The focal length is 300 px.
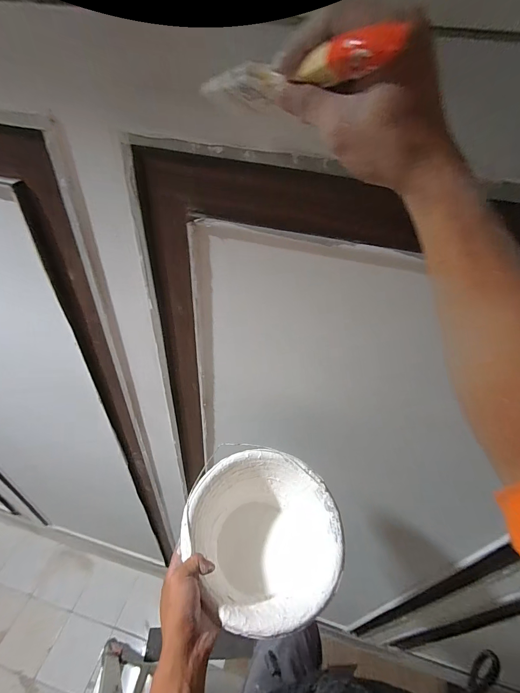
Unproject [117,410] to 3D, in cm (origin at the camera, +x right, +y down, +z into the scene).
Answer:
(-38.8, 17.3, 81.6)

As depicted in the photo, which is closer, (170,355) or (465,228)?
(465,228)

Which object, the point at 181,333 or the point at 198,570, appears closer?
the point at 198,570

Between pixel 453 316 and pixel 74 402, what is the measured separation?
2293 millimetres

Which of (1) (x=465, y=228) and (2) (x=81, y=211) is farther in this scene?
(2) (x=81, y=211)

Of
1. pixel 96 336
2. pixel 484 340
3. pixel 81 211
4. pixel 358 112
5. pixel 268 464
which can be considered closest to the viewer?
pixel 358 112

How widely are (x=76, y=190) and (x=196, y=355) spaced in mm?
325

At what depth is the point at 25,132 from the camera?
1.354 ft

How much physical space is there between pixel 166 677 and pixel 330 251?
0.539 m

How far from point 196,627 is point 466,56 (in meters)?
0.972

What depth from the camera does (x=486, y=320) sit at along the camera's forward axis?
0.730 feet

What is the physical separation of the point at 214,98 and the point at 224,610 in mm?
608

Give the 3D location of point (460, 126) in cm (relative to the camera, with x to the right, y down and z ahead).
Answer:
(38.3, -42.0, 57.4)

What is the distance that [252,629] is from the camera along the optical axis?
0.395 m

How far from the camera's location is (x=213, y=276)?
1.575ft

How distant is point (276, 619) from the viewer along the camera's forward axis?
40.9 centimetres

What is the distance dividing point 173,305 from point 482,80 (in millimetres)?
671

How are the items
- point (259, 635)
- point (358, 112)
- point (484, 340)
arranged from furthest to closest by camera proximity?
point (259, 635)
point (484, 340)
point (358, 112)

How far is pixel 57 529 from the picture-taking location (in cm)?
203.7

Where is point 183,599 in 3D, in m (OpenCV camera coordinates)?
(-0.097, 0.321, 0.381)

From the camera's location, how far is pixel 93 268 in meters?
0.525

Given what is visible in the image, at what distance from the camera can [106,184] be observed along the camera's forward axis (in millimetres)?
454

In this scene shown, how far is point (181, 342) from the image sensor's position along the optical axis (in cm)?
60.1
